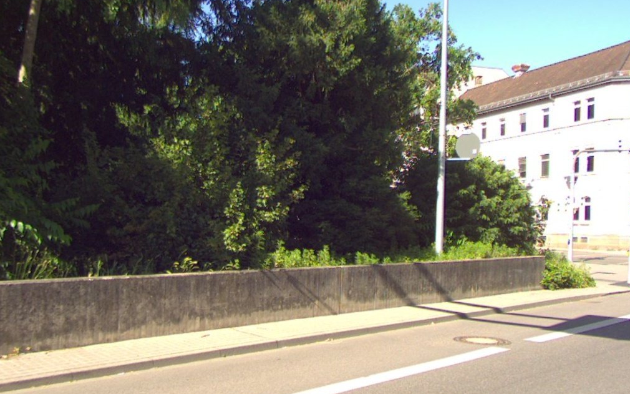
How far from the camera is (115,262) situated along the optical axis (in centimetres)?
830

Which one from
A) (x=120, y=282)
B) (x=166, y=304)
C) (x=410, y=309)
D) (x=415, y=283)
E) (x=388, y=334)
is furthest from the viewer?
(x=415, y=283)

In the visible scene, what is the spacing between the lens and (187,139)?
32.9ft

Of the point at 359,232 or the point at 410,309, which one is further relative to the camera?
the point at 359,232

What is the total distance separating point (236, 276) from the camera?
895cm

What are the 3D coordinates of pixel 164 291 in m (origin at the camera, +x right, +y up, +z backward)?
(-1.99, -1.19, -7.96)

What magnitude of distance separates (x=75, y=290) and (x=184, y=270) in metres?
1.89

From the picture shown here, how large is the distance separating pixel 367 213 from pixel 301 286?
12.4 feet

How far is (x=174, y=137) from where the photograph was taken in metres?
11.7

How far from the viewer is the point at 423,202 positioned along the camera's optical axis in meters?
16.6

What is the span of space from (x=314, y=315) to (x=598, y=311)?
604 centimetres

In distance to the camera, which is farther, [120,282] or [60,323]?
[120,282]

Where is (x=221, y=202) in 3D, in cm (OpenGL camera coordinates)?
(-159, -9, -1036)

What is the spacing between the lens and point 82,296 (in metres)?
7.04

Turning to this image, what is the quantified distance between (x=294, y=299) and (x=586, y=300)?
27.8 feet

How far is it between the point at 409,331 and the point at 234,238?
3016 mm

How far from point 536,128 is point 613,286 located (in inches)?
1590

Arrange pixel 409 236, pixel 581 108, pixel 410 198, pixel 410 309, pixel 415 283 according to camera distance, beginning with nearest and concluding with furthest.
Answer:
pixel 410 309
pixel 415 283
pixel 409 236
pixel 410 198
pixel 581 108

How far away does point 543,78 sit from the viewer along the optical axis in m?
60.0

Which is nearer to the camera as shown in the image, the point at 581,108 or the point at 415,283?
the point at 415,283

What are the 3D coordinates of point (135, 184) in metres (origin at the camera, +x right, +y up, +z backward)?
(-3.09, 0.22, -10.40)

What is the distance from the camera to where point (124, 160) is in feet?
32.2

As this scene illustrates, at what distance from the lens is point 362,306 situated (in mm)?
11213
